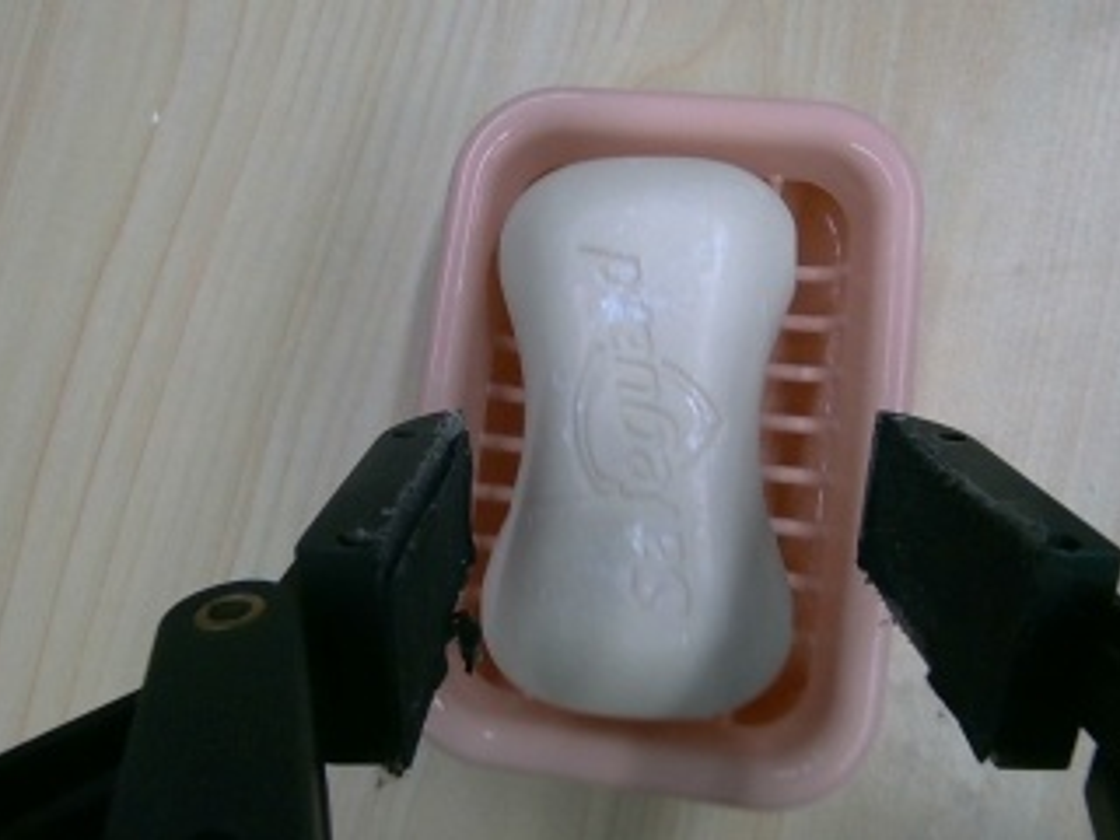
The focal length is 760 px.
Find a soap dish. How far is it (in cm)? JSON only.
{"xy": [764, 757], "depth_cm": 12.6}
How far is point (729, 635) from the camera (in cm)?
11.6
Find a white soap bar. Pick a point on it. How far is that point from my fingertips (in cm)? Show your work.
Where the fingertips would meet: at (667, 470), depth: about 11.4 cm
White soap bar: at (635, 586), depth: about 11.4 cm
Forward = object depth - fingertip depth = 11.4 - 11.4 = 0.0 cm
Right of the fingertips: about -0.5 cm
Down from the fingertips: about 1.7 cm
Total distance = sqrt(forward^2 + right^2 + down^2) = sqrt(0.0^2 + (-0.5)^2 + 1.7^2) = 1.8 cm
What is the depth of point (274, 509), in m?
0.17
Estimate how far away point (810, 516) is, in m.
0.14
